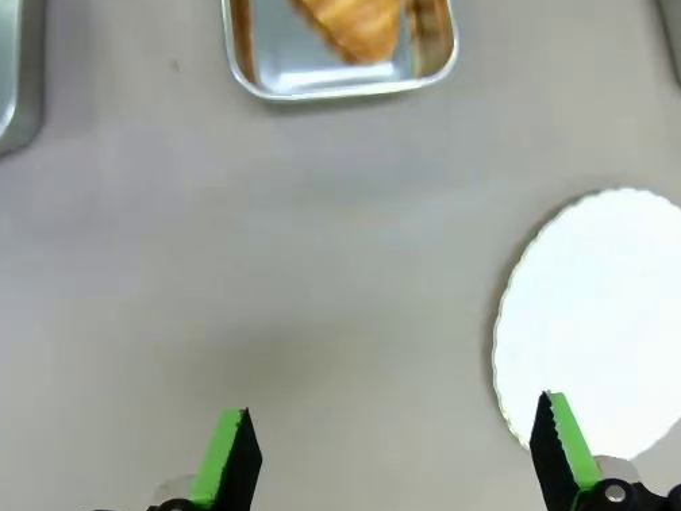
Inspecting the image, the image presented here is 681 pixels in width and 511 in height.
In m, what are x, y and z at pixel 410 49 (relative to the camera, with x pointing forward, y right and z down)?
(0.301, 0.045, -0.136)

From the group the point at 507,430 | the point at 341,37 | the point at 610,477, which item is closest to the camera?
the point at 610,477

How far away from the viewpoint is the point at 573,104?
32.3 centimetres

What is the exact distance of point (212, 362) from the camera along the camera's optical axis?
12.24 inches

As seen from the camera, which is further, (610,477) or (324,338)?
(324,338)

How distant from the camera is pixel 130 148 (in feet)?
0.963

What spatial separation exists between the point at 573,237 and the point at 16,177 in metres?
0.390

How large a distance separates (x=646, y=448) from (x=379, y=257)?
0.936 feet

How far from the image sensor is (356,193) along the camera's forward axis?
31.2 centimetres

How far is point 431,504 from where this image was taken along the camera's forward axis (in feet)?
1.106

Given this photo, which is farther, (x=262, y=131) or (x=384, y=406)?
(x=384, y=406)

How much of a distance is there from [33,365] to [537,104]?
0.405m

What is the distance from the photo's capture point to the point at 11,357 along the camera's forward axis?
29.4cm

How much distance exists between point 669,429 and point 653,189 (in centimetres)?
21.9

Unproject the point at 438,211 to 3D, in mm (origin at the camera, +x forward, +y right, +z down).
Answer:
(318, 64, -29)

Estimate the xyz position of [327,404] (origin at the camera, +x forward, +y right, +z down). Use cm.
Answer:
(32.1, -0.9, 10.1)

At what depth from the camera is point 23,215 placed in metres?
0.288

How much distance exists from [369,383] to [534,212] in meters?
0.165

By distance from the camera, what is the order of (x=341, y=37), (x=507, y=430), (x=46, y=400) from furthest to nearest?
(x=507, y=430)
(x=46, y=400)
(x=341, y=37)

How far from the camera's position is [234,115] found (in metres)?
0.299

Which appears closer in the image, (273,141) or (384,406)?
(273,141)

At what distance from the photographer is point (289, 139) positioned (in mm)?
305

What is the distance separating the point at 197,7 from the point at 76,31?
0.290 feet
